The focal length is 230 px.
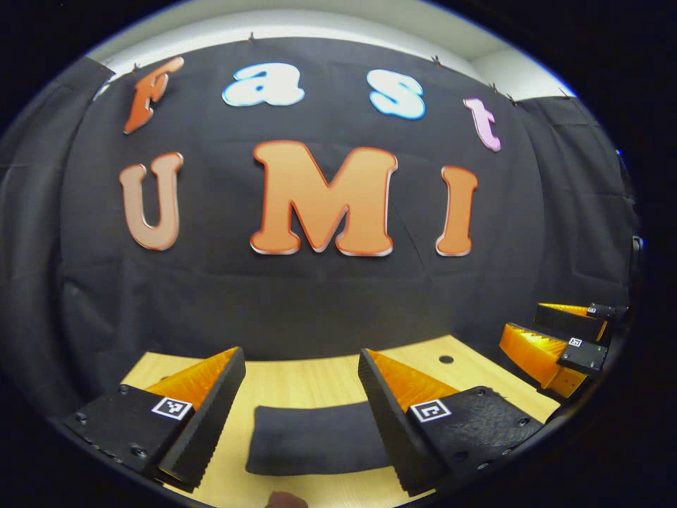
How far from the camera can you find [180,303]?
0.527 m

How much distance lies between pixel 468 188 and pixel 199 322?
1009 millimetres

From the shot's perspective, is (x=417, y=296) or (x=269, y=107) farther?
(x=417, y=296)

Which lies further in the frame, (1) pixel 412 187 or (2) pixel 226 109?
(1) pixel 412 187

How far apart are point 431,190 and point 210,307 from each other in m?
0.771

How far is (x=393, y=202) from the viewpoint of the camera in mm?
616

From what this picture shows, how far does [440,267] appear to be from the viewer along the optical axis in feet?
2.335

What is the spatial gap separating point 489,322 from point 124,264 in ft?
4.974

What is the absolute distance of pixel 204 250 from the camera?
51.5cm

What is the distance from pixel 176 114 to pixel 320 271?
66.9cm

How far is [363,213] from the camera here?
1.948 feet

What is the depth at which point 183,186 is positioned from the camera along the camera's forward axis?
0.458 metres

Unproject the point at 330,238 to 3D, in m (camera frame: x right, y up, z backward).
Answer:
(-0.020, 0.046, -0.570)

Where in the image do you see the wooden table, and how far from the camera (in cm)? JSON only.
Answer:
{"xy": [305, 381], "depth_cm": 50.2}

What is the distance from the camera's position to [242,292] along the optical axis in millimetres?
559

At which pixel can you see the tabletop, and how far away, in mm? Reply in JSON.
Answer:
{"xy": [446, 359], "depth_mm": 632}

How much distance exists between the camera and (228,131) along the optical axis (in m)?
0.449

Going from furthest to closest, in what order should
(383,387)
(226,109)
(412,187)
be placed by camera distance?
(412,187) > (226,109) > (383,387)

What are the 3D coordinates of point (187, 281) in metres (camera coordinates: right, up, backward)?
(-0.416, -0.088, -0.520)

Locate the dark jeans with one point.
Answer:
(315, 441)
